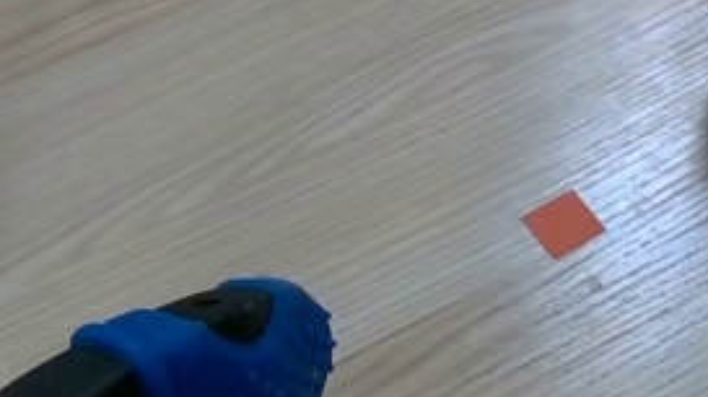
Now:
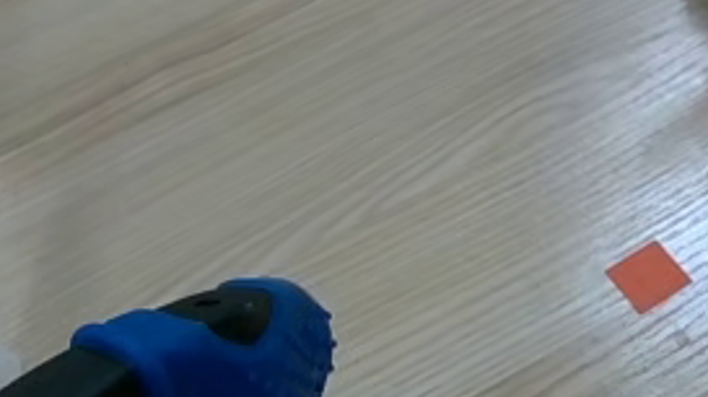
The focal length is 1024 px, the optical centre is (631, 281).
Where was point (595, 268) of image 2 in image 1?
[511, 215]
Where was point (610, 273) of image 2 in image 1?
[526, 220]
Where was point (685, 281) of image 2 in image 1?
[600, 229]
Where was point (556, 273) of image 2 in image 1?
[473, 219]
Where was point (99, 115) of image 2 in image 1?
[17, 53]
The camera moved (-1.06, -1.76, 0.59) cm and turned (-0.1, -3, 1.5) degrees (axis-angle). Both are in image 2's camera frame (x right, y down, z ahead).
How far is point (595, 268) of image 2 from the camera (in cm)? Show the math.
In image 1: (511, 215)
Lens distortion: small
Corrected for the turn = (511, 215) rotated by (0.1, 3, -1.5) degrees = (563, 216)
Disparity in y = 216 - 268 = -52 px
Pixels from centre = 216 - 281 = -65 px
Depth = (focal length × move down - pixels from centre × move ahead) / disparity = (1024 × (-1.76) - (-65) × 0.59) / (-52) = (-1802.24 - (-38.35)) / (-52) = -1763.89 / (-52) = 33.9 cm
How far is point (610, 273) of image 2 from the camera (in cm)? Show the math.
In image 1: (526, 220)
Lens distortion: small
Corrected for the turn = (526, 220) rotated by (0.1, 3, -1.5) degrees = (578, 221)
Disparity in y = 221 - 273 = -52 px
Pixels from centre = 221 - 281 = -60 px
Depth = (focal length × move down - pixels from centre × move ahead) / disparity = (1024 × (-1.76) - (-60) × 0.59) / (-52) = (-1802.24 - (-35.4)) / (-52) = -1766.84 / (-52) = 34.0 cm
